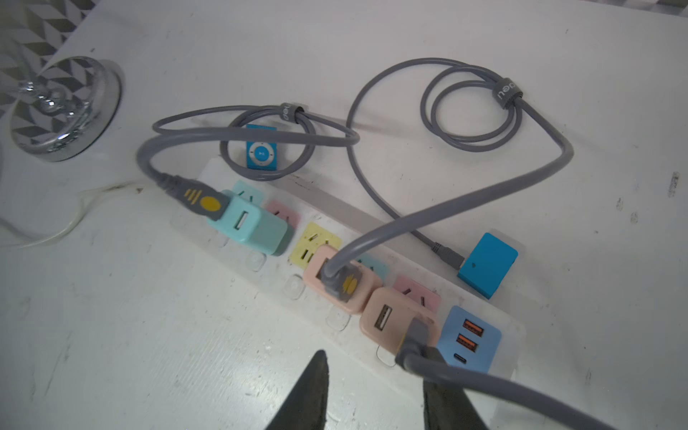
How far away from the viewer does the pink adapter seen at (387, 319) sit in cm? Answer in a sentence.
The depth of the pink adapter seen at (387, 319) is 12.4 cm.

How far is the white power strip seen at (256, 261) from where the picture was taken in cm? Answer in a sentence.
From the viewpoint of this photo, the white power strip seen at (256, 261) is 19.2 cm away.

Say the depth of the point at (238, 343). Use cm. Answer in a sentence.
The z-distance from the camera to the point at (238, 343) is 21.8 cm.

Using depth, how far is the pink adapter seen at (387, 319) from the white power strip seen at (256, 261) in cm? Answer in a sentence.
The estimated distance from the white power strip seen at (256, 261) to the pink adapter seen at (387, 319) is 12.0 cm.

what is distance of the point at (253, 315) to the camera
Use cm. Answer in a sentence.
From the viewpoint of this photo, the point at (253, 315) is 22.3 cm away.

